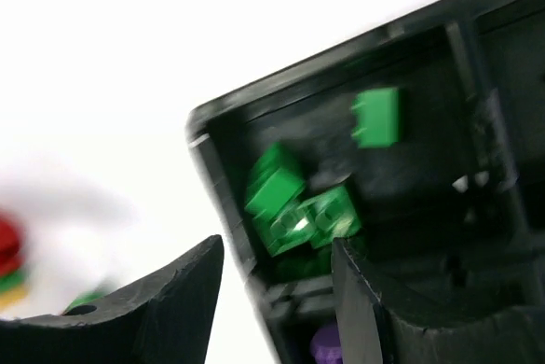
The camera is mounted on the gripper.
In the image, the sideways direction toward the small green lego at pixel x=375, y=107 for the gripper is right.
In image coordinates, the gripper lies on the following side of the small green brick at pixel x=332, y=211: left.
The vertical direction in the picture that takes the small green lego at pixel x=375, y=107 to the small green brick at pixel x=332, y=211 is down.
